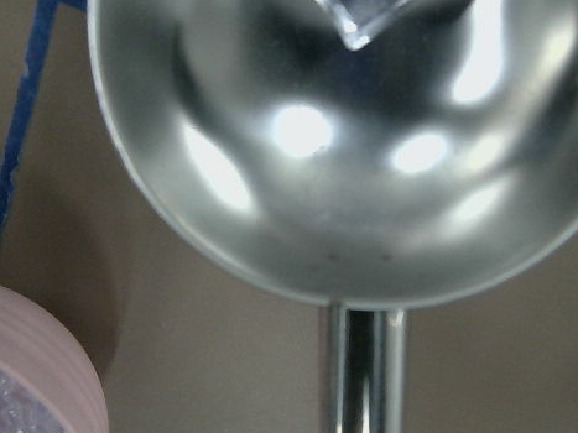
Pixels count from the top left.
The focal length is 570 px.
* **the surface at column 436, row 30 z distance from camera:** 131mm
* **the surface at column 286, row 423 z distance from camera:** 385mm
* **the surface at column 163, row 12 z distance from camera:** 117mm
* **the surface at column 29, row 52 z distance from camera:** 296mm
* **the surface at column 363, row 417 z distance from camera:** 105mm
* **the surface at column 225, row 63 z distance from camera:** 125mm
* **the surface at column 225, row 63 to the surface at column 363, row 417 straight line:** 78mm
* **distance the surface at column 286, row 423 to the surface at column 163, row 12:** 324mm
